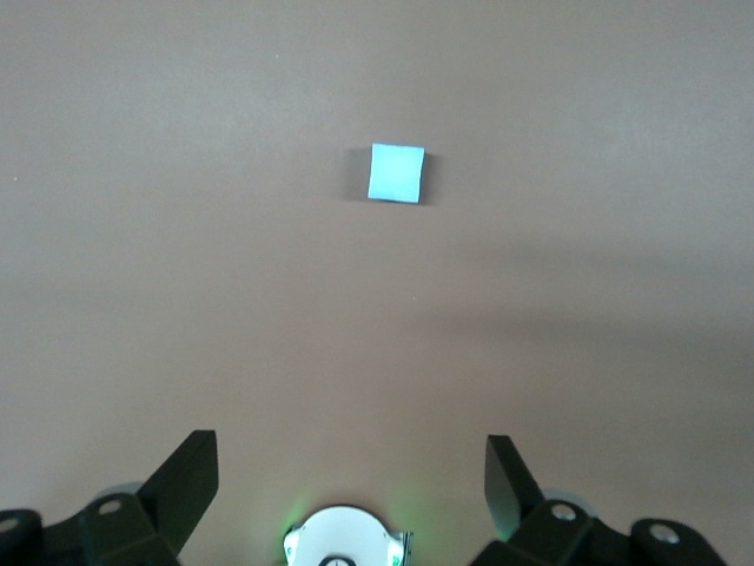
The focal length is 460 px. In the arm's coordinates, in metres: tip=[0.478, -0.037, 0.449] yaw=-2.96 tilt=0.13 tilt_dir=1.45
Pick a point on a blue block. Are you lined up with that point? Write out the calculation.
Blue block: at (396, 164)
Going straight down, the gripper lands at: (385, 263)
Offset right in the picture ≈ 0.016 m
Offset up in the picture ≈ 0.125 m
Picture right, in the arm's axes = (cos(yaw), sin(yaw)) = (cos(-2.96), sin(-2.96)) = (-0.984, -0.181)
Picture up, in the arm's axes = (-sin(yaw), cos(yaw)) = (0.181, -0.984)
Move = offset right × picture right + offset up × picture up = 0.016 × (-0.984, -0.181) + 0.125 × (0.181, -0.984) = (0.007, -0.126) m
New position = tip + move = (0.478, -0.037) + (0.007, -0.126) = (0.485, -0.163) m
Length of the move = √(0.007² + (-0.126)²) = 0.126 m
Lined up (within 0.02 m)? 0.126 ≥ 0.02, so no
